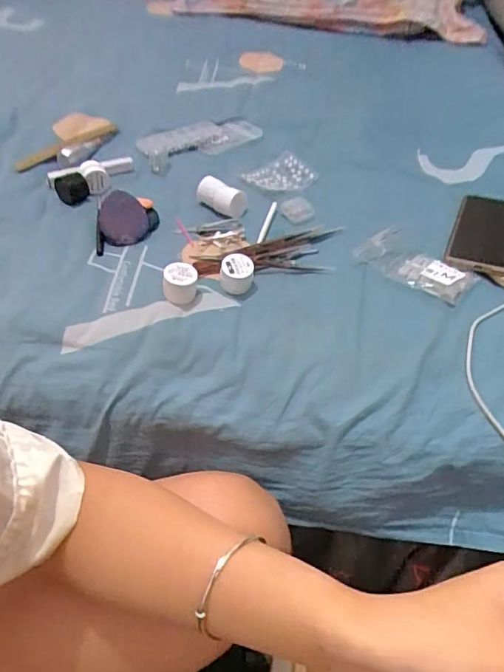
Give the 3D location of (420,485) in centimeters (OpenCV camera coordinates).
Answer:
(15.1, 13.4, 44.7)

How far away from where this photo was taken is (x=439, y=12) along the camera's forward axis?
3.424 ft

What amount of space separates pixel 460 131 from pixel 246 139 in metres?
0.349

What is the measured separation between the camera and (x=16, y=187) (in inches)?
25.42

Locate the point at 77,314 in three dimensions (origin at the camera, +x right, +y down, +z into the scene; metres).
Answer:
(-0.176, -0.021, 0.502)

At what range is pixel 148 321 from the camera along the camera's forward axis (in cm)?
49.3

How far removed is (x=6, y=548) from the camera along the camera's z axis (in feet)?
0.935

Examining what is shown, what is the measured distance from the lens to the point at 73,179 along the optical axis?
2.034 feet

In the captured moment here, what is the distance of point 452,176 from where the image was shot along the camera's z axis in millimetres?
702

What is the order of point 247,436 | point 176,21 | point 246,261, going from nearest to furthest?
point 247,436
point 246,261
point 176,21

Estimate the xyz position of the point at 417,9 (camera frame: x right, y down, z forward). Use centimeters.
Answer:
(35.3, -69.9, 106.5)

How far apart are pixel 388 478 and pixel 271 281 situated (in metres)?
0.232

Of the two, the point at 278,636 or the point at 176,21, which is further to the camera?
the point at 176,21

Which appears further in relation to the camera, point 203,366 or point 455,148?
point 455,148

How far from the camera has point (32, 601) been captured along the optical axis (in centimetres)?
34.8

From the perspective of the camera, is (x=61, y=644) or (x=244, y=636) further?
(x=61, y=644)

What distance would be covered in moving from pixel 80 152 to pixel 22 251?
205 mm

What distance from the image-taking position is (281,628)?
0.829ft

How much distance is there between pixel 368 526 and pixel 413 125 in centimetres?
63.7

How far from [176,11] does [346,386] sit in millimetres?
1182

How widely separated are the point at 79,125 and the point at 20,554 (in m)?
0.653

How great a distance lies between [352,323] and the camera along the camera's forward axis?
1.650 ft

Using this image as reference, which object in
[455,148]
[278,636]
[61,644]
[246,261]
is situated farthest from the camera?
[455,148]
